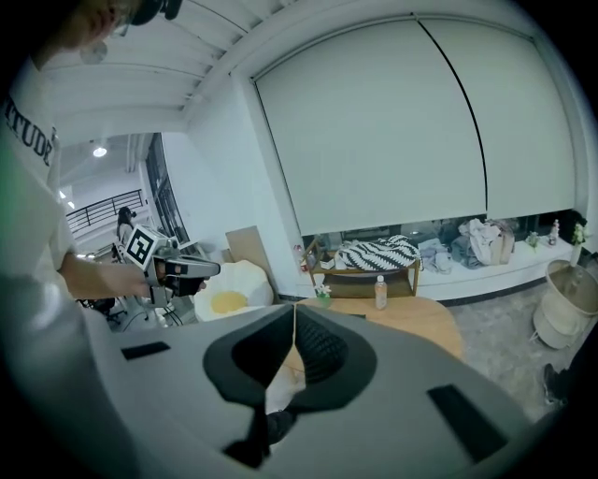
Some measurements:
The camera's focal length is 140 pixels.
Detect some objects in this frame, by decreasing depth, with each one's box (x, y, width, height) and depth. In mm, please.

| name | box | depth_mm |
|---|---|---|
| white egg-shaped cushion | [193, 260, 81, 61] | 1563 |
| white flower | [315, 284, 16, 13] | 857 |
| small potted plant | [315, 284, 17, 25] | 841 |
| black and white striped blanket | [338, 235, 82, 36] | 679 |

